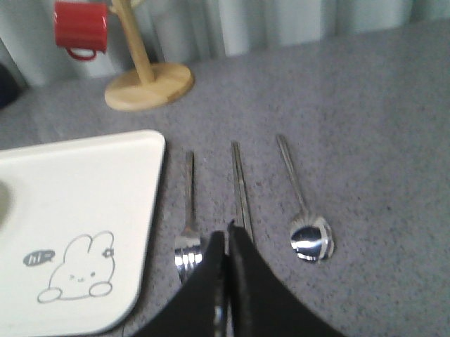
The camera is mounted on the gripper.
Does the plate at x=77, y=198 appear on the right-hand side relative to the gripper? No
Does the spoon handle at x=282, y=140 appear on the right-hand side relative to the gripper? Yes
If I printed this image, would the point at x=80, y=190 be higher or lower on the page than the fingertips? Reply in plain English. In the image, the point at x=80, y=190 appears higher than the fingertips.
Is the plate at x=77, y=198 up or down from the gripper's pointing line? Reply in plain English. In gripper coordinates, pointing straight at the plate at x=77, y=198 requires the gripper to move down.
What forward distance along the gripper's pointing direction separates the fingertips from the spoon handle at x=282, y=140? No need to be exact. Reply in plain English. Moving straight along its axis, the tool tip reaches the level of the spoon handle at x=282, y=140 after 30 centimetres.
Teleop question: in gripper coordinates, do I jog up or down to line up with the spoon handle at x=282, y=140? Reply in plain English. In the gripper frame, pointing straight at the spoon handle at x=282, y=140 requires the gripper to move down.
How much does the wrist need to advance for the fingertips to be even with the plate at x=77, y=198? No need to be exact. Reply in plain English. Only counting the approach direction, the plate at x=77, y=198 is forward of the fingertip plane by 26 centimetres.
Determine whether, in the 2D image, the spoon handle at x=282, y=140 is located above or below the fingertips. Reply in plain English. The spoon handle at x=282, y=140 appears above the fingertips in the 2D image.
